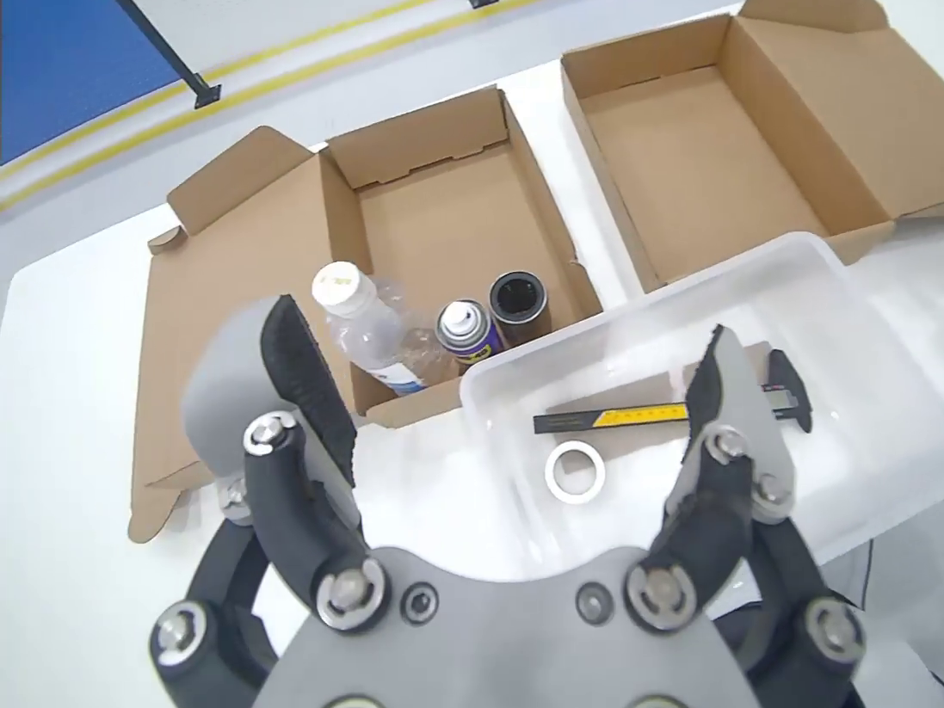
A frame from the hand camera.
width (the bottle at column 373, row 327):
54mm
